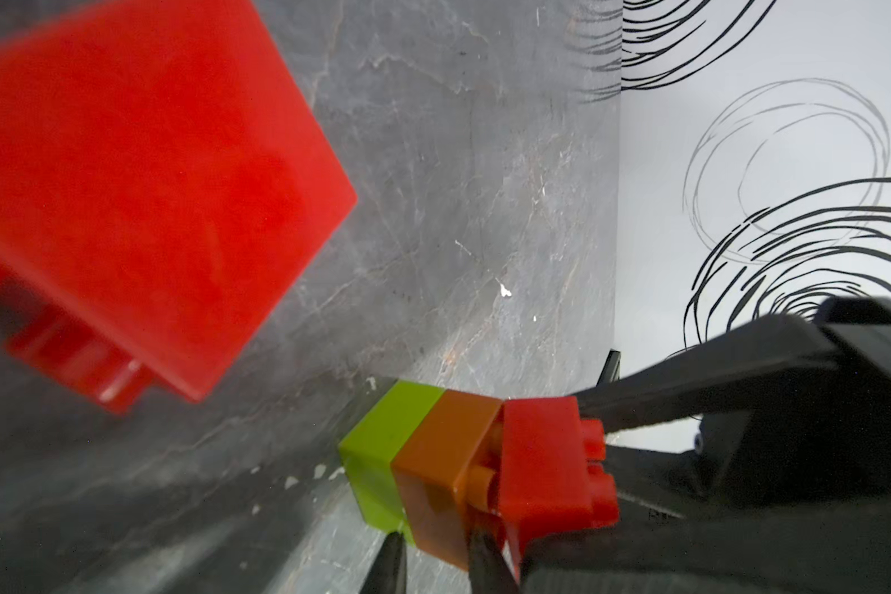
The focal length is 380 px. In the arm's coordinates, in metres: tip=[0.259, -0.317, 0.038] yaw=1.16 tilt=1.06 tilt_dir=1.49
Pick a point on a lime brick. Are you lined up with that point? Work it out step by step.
Lime brick: at (388, 444)
Spot straight below the gripper: (435, 536)
Gap right in the image ≈ 0.003 m
Gap up in the image ≈ 0.018 m
Image right, in the arm's axes = (cos(yaw), sin(yaw)) = (cos(1.16), sin(1.16)) = (0.399, 0.917)
Image up, in the arm's axes = (-sin(yaw), cos(yaw)) = (-0.917, 0.399)
Move = gap right × image right + gap up × image up = 0.003 × (0.399, 0.917) + 0.018 × (-0.917, 0.399) = (-0.015, 0.010) m
Goal = tip + move = (0.259, -0.317) + (-0.015, 0.010) = (0.244, -0.307) m
Distance to move = √((-0.015)² + 0.010²) = 0.018 m
Lined up (within 0.02 m)? 0.018 < 0.02, so yes
